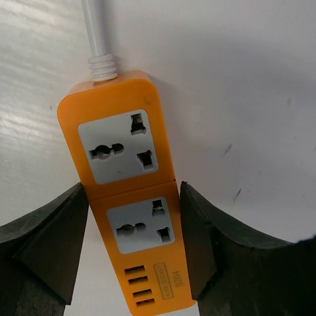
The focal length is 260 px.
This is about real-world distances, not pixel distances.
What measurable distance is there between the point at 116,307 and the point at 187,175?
0.437 ft

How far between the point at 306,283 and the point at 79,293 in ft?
0.677

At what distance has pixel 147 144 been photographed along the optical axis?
12.5cm

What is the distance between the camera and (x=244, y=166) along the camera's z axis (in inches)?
6.95

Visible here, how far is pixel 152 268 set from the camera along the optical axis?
0.157 metres

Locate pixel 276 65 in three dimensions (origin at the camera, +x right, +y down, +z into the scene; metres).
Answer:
(0.068, -0.053, 0.151)

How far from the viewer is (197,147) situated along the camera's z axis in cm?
16.6

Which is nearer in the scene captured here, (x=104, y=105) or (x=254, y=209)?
(x=104, y=105)

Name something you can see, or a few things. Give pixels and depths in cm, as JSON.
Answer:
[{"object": "orange power strip", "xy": [117, 144], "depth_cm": 12.6}]

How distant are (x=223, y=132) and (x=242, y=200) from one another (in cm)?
5.5

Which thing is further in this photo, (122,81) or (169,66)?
(169,66)

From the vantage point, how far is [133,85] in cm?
11.3

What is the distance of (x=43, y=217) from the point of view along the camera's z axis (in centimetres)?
9.0

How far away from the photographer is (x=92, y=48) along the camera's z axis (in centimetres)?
13.3

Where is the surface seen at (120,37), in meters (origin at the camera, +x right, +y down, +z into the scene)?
(-0.020, -0.063, 0.134)

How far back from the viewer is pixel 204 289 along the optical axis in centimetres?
8.7

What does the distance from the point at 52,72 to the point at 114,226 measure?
9.0cm

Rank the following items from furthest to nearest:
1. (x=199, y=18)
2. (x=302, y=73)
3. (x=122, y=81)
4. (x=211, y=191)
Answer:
(x=211, y=191), (x=302, y=73), (x=199, y=18), (x=122, y=81)
